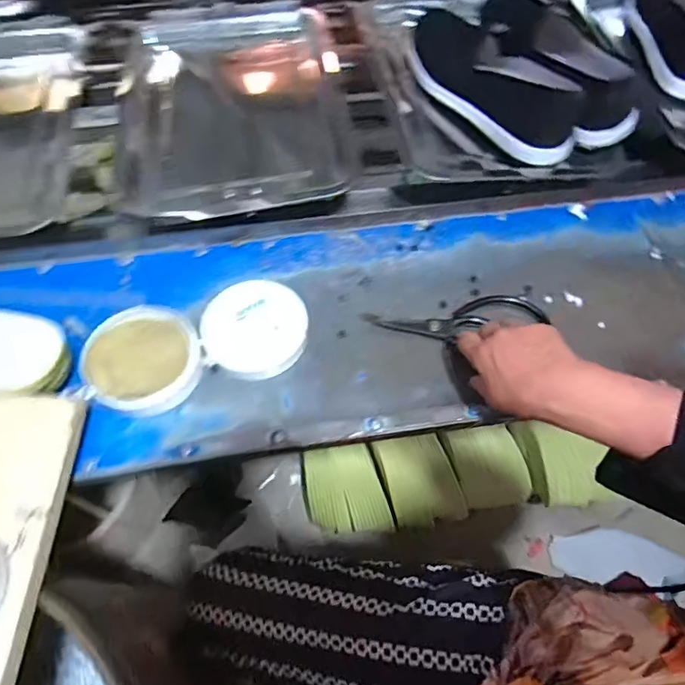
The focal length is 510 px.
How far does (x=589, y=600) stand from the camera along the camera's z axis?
359mm

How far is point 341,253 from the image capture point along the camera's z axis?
1.886 feet

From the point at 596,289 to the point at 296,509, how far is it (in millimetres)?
718

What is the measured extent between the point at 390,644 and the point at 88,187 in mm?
548

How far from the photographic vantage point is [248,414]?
0.485 metres

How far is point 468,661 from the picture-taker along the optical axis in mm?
371

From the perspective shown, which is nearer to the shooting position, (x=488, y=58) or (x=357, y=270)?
(x=357, y=270)

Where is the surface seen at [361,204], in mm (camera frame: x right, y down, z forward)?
(23, -166, 616)

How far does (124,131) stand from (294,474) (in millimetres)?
689

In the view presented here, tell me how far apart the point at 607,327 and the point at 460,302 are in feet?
0.503

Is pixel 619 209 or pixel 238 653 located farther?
pixel 619 209

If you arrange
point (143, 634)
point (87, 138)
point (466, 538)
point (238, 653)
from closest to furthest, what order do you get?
point (238, 653), point (143, 634), point (87, 138), point (466, 538)

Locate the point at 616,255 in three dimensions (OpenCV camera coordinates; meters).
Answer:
(0.308, -0.097, 0.569)

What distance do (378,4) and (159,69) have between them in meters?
0.311

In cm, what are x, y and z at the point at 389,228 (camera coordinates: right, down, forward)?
(5.4, -13.2, 59.2)

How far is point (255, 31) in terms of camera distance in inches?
28.83

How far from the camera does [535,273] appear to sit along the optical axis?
55.8cm

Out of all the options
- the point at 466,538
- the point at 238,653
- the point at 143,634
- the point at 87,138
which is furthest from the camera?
the point at 466,538

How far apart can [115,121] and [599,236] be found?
0.579 metres

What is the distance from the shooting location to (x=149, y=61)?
26.97 inches

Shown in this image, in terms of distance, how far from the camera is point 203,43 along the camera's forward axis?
725 mm

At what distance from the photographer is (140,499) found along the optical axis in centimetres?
97.2
